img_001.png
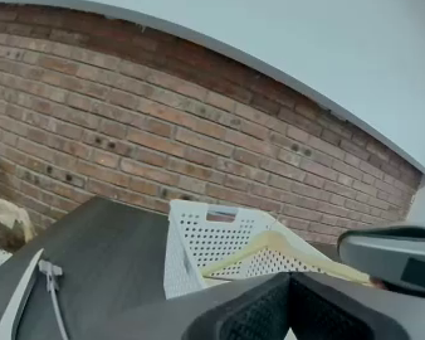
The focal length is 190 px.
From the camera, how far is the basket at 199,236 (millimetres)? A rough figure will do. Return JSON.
{"result_mm": 451}
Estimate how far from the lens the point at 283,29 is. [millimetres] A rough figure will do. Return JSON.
{"result_mm": 587}
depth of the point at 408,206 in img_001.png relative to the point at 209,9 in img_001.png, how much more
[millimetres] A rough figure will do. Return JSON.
{"result_mm": 300}
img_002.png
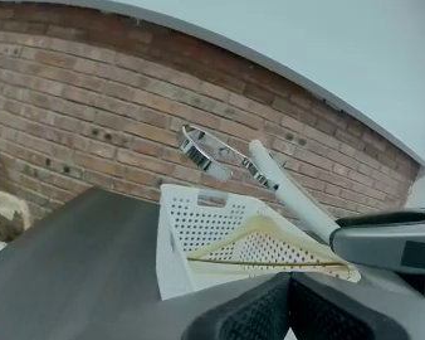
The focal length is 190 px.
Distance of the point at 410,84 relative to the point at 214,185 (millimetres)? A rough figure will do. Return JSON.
{"result_mm": 1182}
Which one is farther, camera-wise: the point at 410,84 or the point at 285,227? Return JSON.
{"result": "point at 410,84"}
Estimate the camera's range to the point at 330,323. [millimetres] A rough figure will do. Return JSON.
{"result_mm": 54}
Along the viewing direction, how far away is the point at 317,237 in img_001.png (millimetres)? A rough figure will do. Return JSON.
{"result_mm": 880}
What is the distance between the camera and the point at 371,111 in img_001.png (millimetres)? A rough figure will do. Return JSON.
{"result_mm": 635}
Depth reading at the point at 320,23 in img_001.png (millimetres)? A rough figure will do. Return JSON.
{"result_mm": 574}
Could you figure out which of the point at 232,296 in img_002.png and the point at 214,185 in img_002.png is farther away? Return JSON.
{"result": "point at 214,185 in img_002.png"}
